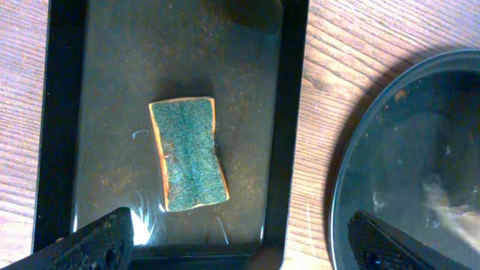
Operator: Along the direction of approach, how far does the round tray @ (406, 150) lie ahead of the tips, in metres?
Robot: Looks like 0.169 m.
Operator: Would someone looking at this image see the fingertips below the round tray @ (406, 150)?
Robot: Yes.
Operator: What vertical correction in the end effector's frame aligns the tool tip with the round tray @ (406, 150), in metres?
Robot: Shift 0.064 m down.
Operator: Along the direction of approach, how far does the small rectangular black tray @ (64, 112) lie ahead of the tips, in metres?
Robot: Looks like 0.105 m.
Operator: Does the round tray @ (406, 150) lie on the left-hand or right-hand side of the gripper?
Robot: Easy: right.
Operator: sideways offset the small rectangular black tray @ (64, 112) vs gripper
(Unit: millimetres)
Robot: 137 mm left, approximately.
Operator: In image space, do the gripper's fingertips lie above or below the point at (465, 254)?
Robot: The gripper's fingertips appear above the point at (465, 254) in the shot.
